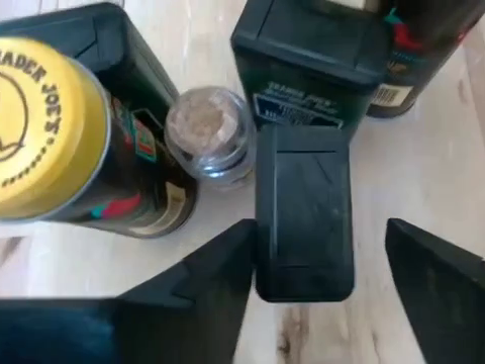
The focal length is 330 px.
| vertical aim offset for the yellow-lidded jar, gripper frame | 4.4 cm up |
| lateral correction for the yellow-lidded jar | left |
